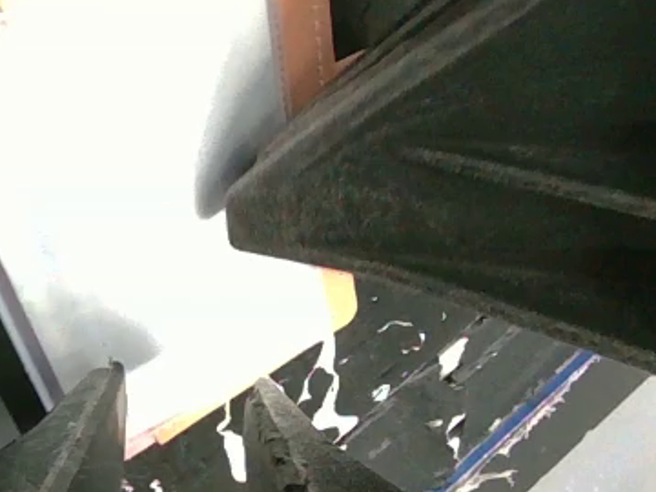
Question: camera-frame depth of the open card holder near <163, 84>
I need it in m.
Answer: approx. 0.132 meters

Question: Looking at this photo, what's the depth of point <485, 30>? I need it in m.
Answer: approx. 0.107 meters

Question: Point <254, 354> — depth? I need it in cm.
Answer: approx. 17.7 centimeters

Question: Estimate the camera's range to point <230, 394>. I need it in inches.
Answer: approx. 7.0 inches

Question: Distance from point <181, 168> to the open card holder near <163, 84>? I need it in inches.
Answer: approx. 0.6 inches

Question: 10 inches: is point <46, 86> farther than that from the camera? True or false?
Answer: false

